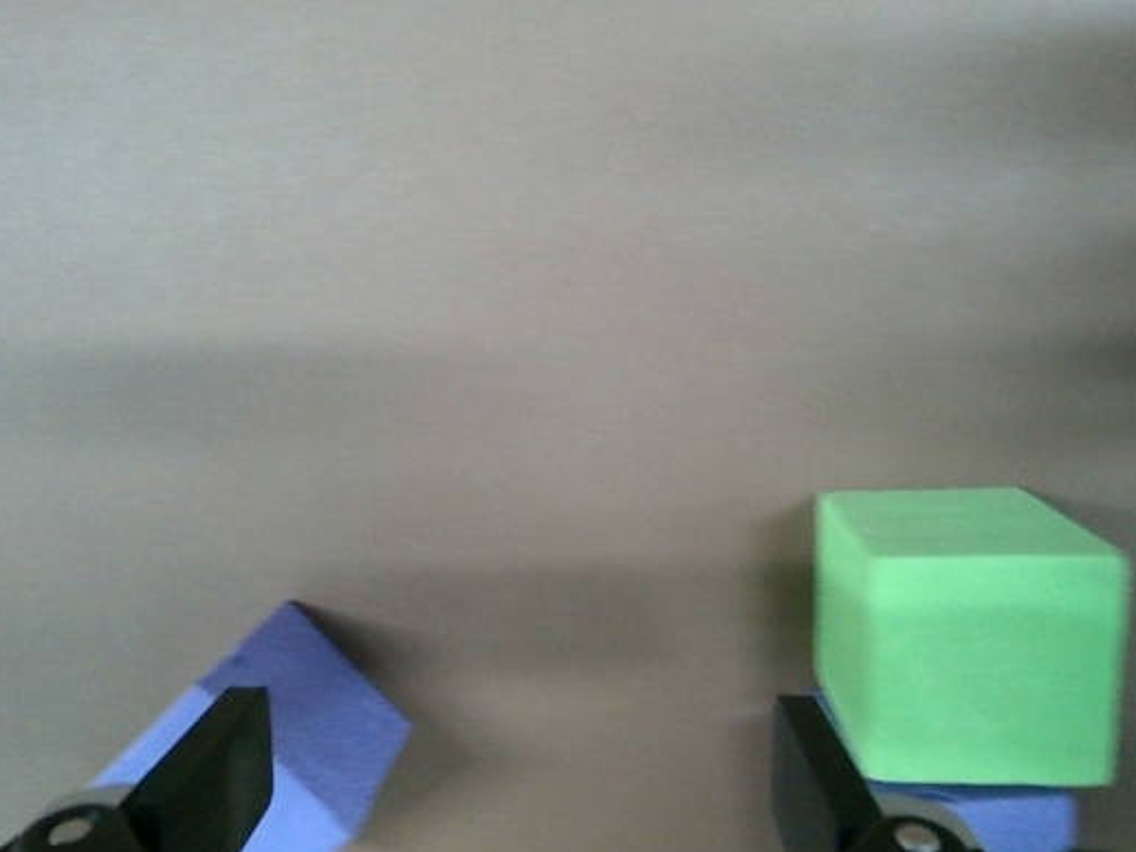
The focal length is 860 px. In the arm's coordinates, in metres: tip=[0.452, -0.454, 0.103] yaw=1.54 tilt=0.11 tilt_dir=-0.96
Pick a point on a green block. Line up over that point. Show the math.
Green block: at (969, 604)
Spot straight below the gripper: (575, 555)
Gap right in the image ~ 0.101 m
Gap up in the image ~ 0.008 m (as if seen from straight overhead; perspective puts the point's pixel below the landing spot)
Image right, in the arm's axes = (cos(yaw), sin(yaw)) = (cos(1.54), sin(1.54)) = (0.031, 1.000)
Image up, in the arm's axes = (-sin(yaw), cos(yaw)) = (-1.000, 0.031)
Move = gap right * image right + gap up * image up = 0.101 * (0.031, 1.000) + 0.008 * (-1.000, 0.031) = (-0.005, 0.101) m
Target = tip + move = (0.452, -0.454) + (-0.005, 0.101) = (0.447, -0.353) m
Distance to move = sqrt((-0.005)**2 + 0.101**2) = 0.101 m
Lined up already (within 0.02 m)? 0.101 >= 0.02, so no
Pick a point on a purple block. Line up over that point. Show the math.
Purple block: at (337, 734)
Spot straight below the gripper: (575, 555)
Gap right in the image ~ -0.070 m
Gap up in the image ~ -0.046 m
Image right, in the arm's axes = (cos(yaw), sin(yaw)) = (cos(1.54), sin(1.54)) = (0.031, 1.000)
Image up, in the arm's axes = (-sin(yaw), cos(yaw)) = (-1.000, 0.031)
Move = gap right * image right + gap up * image up = -0.070 * (0.031, 1.000) + (-0.046) * (-1.000, 0.031) = (0.044, -0.071) m
Target = tip + move = (0.452, -0.454) + (0.044, -0.071) = (0.496, -0.525) m
Distance to move = sqrt(0.044**2 + (-0.071)**2) = 0.084 m
Lined up already (within 0.02 m)? 0.084 >= 0.02, so no
